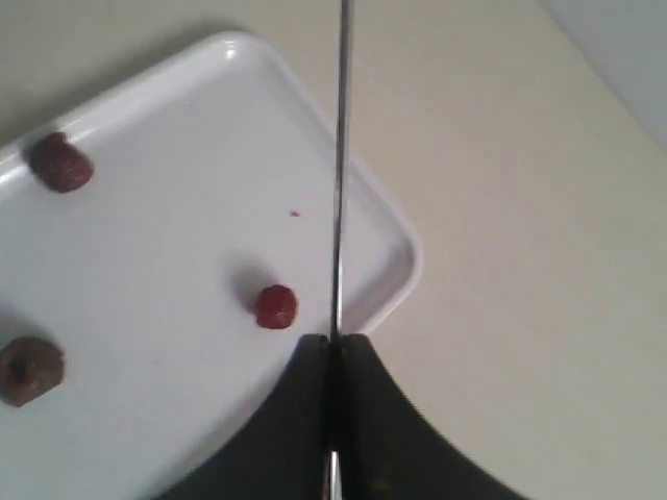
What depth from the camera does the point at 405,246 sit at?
1.088ft

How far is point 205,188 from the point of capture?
0.974ft

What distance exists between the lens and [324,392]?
91 millimetres

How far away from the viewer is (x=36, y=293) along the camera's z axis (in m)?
0.258

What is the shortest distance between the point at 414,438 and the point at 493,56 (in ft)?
1.231

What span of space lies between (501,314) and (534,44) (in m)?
0.219

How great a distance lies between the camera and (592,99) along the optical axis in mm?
420

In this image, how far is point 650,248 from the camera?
410 mm

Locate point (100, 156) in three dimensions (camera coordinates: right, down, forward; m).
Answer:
(-0.126, -0.040, 0.281)

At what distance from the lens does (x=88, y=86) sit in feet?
0.939

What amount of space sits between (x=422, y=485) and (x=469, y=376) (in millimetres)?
286

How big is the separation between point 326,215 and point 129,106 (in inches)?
5.06

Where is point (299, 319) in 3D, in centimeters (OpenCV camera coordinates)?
(-1.9, 5.2, 30.0)

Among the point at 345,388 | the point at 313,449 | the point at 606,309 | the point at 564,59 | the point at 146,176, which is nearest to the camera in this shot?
the point at 313,449

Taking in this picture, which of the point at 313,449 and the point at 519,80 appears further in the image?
the point at 519,80

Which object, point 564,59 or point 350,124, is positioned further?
point 564,59

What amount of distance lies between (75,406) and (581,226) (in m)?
0.353

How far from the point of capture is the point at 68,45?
0.943 ft

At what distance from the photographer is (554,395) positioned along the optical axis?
350 mm

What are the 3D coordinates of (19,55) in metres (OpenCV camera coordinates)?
(-0.167, -0.094, 0.278)

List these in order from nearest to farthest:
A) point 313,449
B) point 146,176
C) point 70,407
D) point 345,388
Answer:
point 313,449
point 345,388
point 70,407
point 146,176

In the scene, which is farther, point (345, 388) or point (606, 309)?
point (606, 309)

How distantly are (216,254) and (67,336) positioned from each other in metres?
0.084
